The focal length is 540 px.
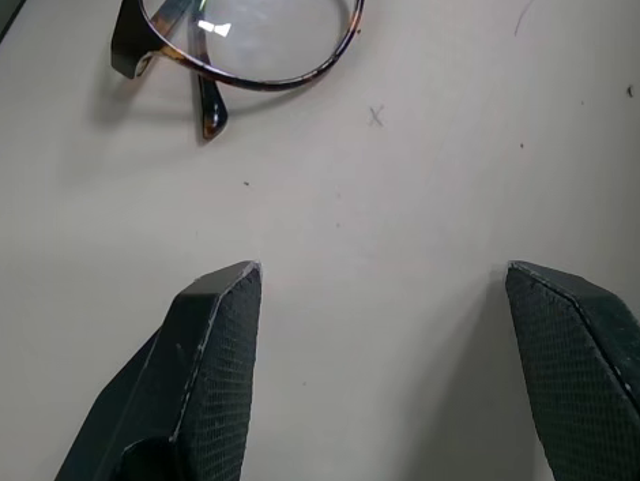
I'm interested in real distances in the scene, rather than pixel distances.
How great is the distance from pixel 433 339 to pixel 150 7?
10.2 cm

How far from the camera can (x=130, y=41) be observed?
4.36 inches

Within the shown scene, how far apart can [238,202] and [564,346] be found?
0.220 feet

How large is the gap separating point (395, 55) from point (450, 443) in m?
0.08

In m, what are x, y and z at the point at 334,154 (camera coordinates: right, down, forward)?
(0.003, -0.018, 0.114)

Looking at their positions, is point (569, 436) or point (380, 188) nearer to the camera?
point (569, 436)

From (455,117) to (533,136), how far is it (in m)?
0.02

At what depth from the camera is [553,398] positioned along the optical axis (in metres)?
0.09

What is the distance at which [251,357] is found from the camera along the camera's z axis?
0.327 feet

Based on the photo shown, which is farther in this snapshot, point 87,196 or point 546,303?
point 87,196

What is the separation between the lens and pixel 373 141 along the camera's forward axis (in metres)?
0.12

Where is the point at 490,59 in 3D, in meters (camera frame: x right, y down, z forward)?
(0.039, -0.041, 0.119)

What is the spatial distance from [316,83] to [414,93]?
2.2cm

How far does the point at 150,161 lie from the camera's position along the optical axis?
0.385ft

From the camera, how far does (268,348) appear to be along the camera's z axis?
0.10m

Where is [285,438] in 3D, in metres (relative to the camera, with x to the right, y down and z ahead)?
(-0.006, 0.035, 0.094)

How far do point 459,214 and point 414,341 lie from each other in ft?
0.09

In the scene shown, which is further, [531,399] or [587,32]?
[587,32]

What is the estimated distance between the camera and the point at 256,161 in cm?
11.5

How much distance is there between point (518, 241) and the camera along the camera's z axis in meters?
0.10

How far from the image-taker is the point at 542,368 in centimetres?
9.2
